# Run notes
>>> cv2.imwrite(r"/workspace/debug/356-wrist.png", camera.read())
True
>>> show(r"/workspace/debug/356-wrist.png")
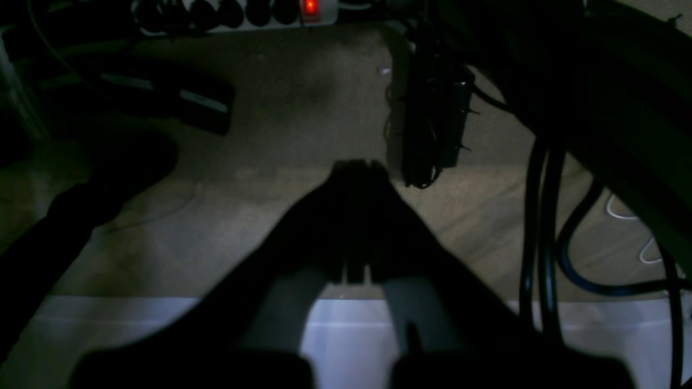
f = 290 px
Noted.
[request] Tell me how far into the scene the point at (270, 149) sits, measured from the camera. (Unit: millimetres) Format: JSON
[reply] {"answer_mm": 674}
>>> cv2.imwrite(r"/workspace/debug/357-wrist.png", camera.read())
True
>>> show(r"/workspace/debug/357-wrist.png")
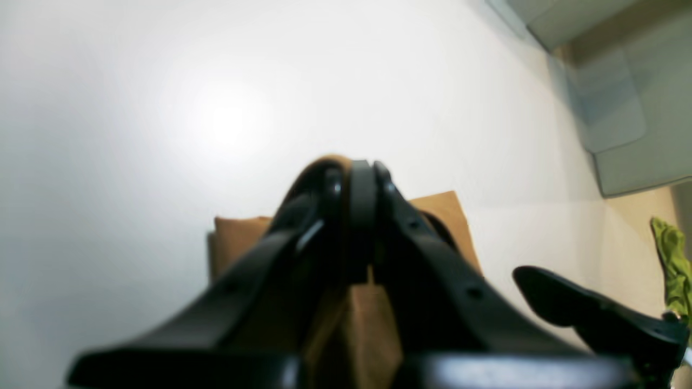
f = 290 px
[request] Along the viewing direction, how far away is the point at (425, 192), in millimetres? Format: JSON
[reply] {"answer_mm": 293}
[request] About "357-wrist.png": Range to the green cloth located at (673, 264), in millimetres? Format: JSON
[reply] {"answer_mm": 712}
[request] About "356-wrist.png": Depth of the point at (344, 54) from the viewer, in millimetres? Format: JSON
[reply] {"answer_mm": 546}
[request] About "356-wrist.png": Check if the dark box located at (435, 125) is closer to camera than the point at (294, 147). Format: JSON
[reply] {"answer": true}
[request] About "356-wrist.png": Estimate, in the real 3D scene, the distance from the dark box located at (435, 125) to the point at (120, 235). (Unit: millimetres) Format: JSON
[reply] {"answer_mm": 920}
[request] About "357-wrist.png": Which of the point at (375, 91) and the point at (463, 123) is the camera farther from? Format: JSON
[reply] {"answer": "point at (463, 123)"}
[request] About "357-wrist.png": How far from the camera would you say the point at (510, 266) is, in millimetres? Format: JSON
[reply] {"answer_mm": 332}
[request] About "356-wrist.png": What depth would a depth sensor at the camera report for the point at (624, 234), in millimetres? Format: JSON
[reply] {"answer_mm": 855}
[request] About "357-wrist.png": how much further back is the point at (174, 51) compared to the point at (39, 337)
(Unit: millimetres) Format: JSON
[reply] {"answer_mm": 70}
